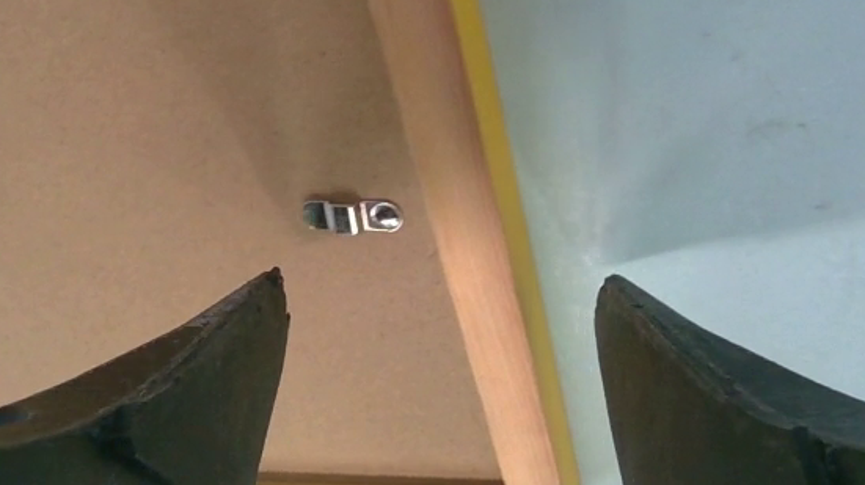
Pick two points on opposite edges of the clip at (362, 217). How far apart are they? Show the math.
Actual size ~ 2.6 cm
Edge pixels: (303, 217), (402, 217)
Apparent size = 402 - 303 = 99 px
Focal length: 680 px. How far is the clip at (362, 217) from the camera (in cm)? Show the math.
Distance = focal length * actual size / apparent size = 680 * 2.6 / 99 = 17.9 cm
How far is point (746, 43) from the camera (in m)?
0.128
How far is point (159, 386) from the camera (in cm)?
8.5
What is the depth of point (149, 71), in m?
0.161
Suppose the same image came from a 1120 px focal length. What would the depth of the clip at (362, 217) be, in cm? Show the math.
Distance = focal length * actual size / apparent size = 1120 * 2.6 / 99 = 29.4 cm
